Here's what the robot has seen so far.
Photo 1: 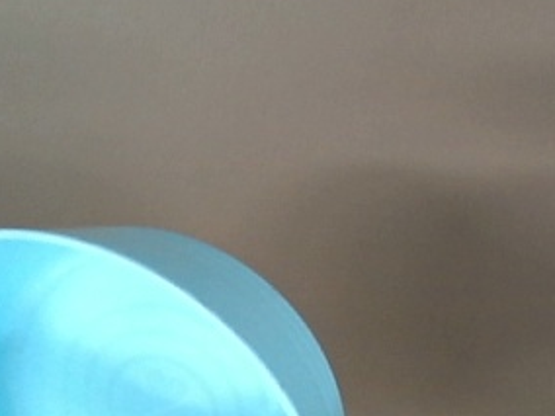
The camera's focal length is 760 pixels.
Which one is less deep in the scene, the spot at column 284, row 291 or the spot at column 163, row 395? The spot at column 163, row 395
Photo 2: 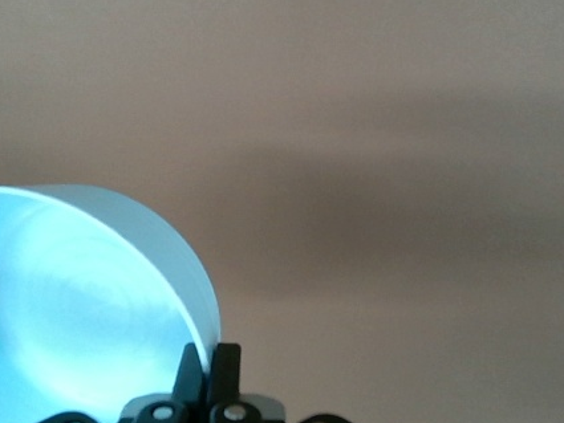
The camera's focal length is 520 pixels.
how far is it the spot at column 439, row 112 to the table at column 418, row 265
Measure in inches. Approx. 4.9 inches
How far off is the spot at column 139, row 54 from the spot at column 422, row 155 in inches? Approx. 8.8 inches
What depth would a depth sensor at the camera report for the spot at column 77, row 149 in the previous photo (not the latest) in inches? Approx. 13.7 inches
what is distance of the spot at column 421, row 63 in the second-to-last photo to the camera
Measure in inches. Approx. 12.1 inches
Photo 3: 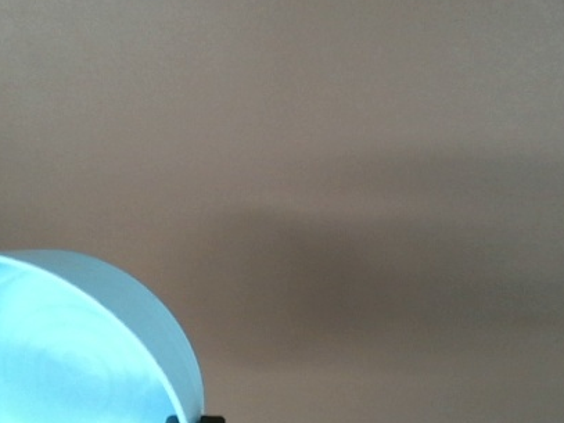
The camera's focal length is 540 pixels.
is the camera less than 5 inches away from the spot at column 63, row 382 No
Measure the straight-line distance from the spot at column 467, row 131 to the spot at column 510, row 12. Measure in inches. Approx. 3.1 inches
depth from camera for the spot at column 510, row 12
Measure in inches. Approx. 14.5 inches
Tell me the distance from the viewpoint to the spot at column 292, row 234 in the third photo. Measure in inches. Approx. 15.7 inches
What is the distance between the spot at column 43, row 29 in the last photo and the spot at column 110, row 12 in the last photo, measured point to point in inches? Approx. 1.9 inches
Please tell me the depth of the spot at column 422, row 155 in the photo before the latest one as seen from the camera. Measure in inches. Approx. 15.5 inches
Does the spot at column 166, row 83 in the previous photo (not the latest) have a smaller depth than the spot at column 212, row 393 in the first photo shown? No
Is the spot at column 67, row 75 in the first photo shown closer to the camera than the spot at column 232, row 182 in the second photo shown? Yes
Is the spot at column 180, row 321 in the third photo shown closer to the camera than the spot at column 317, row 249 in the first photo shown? No
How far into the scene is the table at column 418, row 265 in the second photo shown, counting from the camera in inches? Approx. 16.7 inches
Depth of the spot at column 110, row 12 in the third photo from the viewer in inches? Approx. 14.3 inches
